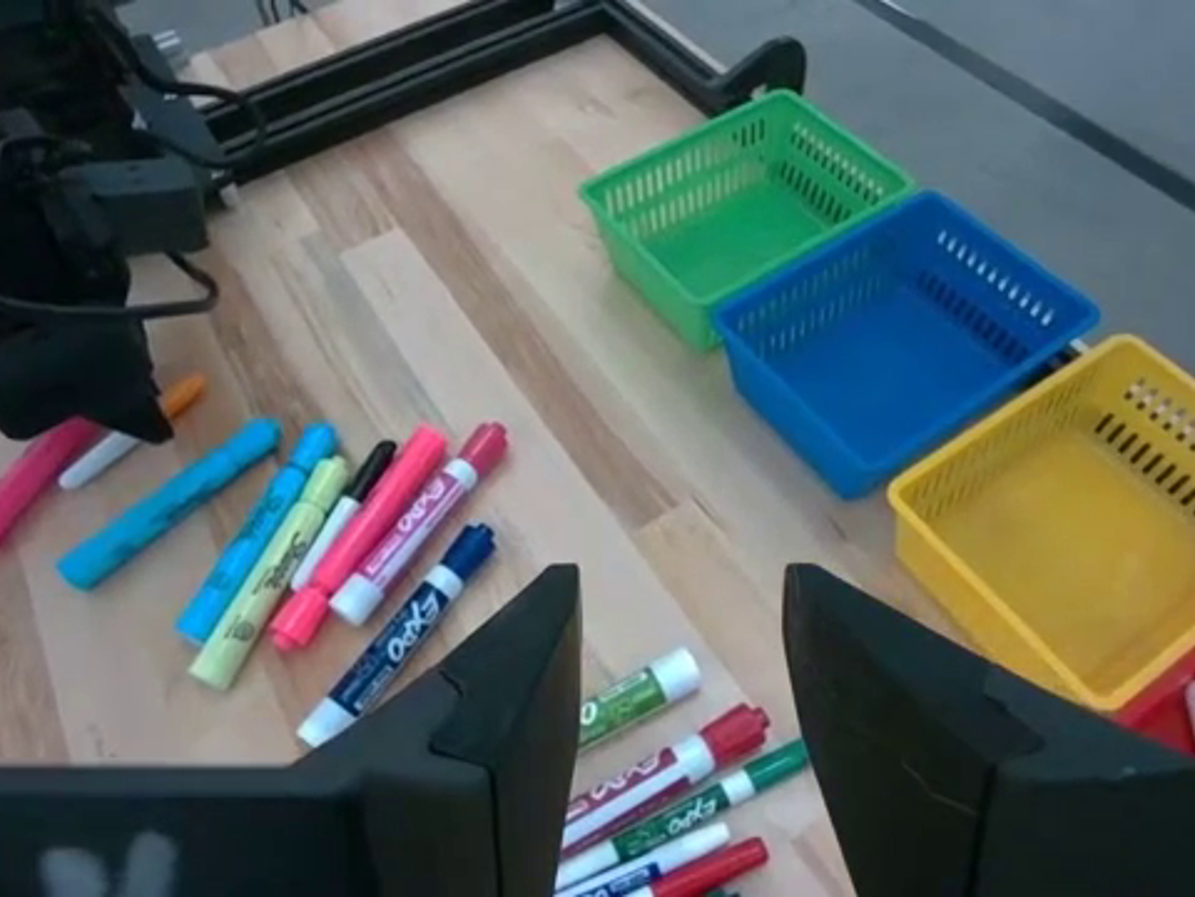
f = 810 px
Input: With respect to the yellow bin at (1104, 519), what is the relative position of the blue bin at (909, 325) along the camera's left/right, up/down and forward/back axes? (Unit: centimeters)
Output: left by 6.6cm, then up by 10.3cm, then forward by 7.0cm
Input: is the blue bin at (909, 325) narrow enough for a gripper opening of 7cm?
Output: nope
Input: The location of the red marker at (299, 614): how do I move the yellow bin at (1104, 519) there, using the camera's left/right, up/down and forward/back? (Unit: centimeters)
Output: left by 37.5cm, then down by 4.2cm, then back by 1.4cm
